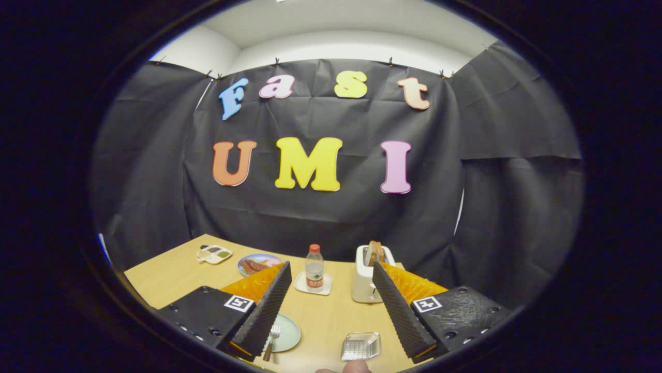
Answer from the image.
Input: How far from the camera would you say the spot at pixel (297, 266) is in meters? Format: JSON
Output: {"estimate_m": 0.645}
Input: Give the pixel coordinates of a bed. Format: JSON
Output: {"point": null}
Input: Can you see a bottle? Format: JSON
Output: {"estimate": true}
